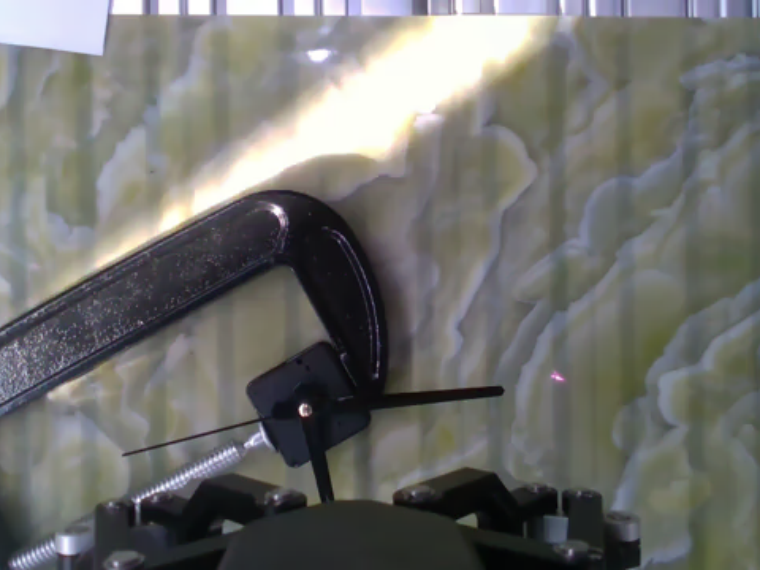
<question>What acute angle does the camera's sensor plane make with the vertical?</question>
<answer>88 degrees.</answer>
